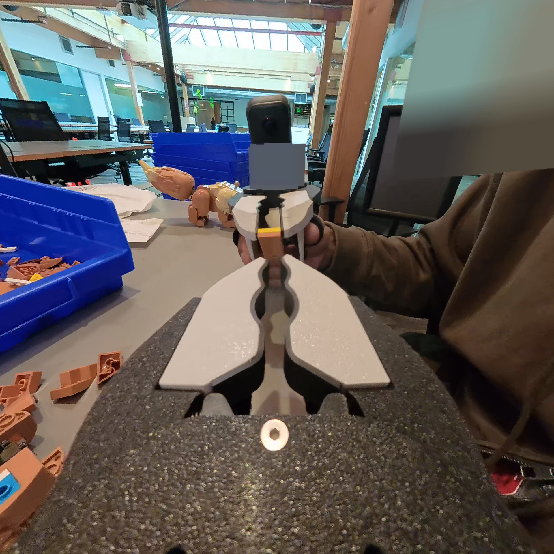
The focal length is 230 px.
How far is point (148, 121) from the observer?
4.01m

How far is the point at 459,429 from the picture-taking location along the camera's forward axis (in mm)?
54

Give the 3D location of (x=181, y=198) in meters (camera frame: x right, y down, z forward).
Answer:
(-0.181, -0.149, 0.442)

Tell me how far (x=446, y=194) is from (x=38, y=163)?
2.44m

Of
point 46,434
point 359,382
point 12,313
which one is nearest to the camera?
point 359,382

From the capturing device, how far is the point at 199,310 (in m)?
0.09

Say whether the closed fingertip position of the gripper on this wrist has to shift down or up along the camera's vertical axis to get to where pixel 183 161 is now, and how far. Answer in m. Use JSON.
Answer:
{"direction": "up", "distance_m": 0.352}

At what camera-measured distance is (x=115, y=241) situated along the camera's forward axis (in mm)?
259

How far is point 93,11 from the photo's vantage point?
493.3 centimetres

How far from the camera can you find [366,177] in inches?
60.04

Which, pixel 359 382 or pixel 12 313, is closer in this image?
pixel 359 382

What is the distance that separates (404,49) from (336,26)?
5.102 feet

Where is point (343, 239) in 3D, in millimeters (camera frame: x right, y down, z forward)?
(96, -54, 336)

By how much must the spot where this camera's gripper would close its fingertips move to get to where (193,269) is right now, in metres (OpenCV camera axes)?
(-0.118, -0.001, 0.185)

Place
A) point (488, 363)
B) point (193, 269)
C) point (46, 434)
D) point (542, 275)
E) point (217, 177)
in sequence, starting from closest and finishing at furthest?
point (46, 434) < point (542, 275) < point (488, 363) < point (193, 269) < point (217, 177)

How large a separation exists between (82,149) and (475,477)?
8.948ft

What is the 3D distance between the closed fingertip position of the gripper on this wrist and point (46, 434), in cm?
18.3

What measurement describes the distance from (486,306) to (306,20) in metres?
6.58

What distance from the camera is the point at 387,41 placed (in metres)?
4.54

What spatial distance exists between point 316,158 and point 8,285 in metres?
4.63

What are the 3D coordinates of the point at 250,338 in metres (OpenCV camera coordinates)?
(-0.009, 0.020, 0.077)

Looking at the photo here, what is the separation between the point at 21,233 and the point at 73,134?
17.996 ft

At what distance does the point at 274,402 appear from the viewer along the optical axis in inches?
6.94

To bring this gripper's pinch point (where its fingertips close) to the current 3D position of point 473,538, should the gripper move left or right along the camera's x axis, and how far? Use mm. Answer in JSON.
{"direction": "right", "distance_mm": 32}

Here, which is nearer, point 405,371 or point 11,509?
point 405,371

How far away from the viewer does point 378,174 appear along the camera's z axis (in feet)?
2.44

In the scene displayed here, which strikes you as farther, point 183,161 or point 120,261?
point 183,161
